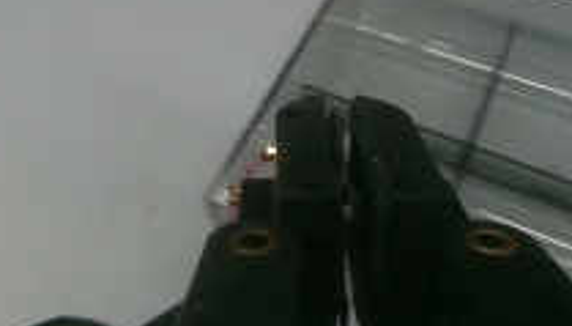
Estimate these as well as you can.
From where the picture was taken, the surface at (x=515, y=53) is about 23.1 centimeters away.
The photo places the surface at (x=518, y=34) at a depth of 22.5 centimeters.
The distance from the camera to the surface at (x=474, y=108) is 23.0 centimeters.
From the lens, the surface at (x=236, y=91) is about 24.0 centimeters away.
